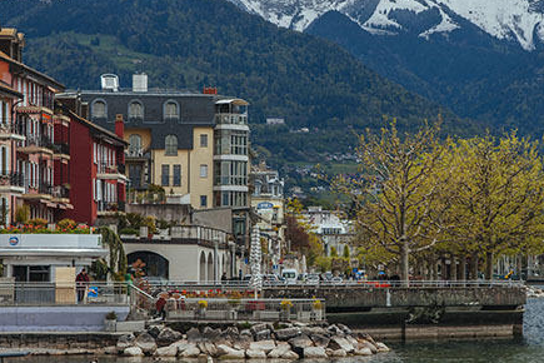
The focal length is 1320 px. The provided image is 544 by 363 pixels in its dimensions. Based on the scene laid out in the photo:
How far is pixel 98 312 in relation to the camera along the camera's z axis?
79.6 m

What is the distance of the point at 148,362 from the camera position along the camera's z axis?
73109mm

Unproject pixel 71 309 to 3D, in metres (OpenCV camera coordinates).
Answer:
(-11.89, 7.64, 79.67)

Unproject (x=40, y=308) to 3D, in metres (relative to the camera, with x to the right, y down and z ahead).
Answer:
(-13.69, 7.53, 79.40)

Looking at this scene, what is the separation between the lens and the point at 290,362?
2973 inches

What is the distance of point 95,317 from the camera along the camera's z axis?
261ft

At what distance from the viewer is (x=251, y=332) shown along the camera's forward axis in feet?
263

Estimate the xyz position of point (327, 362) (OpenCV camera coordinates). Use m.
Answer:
(3.13, 10.27, 75.09)

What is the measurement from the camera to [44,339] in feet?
254

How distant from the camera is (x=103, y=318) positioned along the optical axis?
79.4 meters

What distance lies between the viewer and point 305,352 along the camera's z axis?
256ft

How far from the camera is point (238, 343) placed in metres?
78.3
